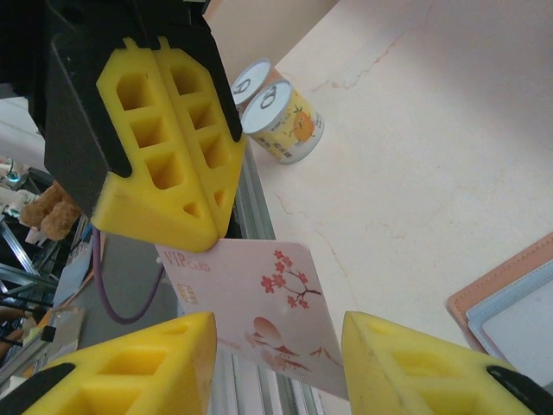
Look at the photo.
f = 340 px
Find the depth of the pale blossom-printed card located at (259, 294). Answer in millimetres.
107 mm.

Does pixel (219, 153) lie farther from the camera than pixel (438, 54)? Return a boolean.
False

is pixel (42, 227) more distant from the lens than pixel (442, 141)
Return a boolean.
True

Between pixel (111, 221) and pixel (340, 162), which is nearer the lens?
Pixel (111, 221).

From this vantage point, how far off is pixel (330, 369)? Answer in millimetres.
100 mm.

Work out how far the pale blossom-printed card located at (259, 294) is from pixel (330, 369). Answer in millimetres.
31 mm.

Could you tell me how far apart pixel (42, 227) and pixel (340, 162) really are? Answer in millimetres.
832 mm.

